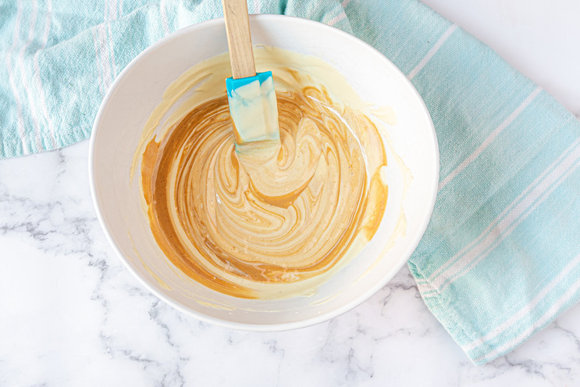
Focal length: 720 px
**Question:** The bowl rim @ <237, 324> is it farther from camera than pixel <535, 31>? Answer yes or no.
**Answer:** no

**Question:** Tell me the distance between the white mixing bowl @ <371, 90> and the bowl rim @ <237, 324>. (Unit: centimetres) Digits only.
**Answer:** 20.7

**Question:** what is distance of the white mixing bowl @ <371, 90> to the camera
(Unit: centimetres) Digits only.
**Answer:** 56.0

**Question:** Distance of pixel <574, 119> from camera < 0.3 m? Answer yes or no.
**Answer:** no

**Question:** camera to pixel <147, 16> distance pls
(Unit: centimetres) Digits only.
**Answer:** 60.8

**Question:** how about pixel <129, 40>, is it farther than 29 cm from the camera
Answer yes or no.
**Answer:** yes

